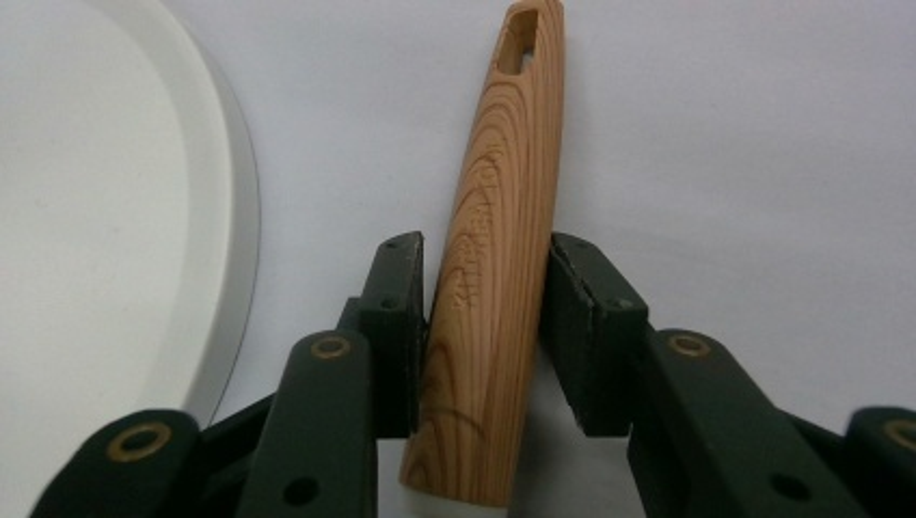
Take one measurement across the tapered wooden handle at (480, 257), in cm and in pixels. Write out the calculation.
Physical size ≈ 1.9 cm
Edge pixels: (445, 251), (545, 269)
Size in the image = sqrt((545 - 445)^2 + (269 - 251)^2) = 102 px
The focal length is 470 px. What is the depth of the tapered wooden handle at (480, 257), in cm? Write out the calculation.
Distance from the camera = focal length * physical size / size in the image = 470 * 1.9 / 102 = 8.8 cm
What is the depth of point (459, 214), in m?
0.09
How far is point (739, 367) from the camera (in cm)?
6.4
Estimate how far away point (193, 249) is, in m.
0.11
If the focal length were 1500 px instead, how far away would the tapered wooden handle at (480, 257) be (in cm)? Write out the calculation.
Distance from the camera = focal length * physical size / size in the image = 1500 * 1.9 / 102 = 27.9 cm
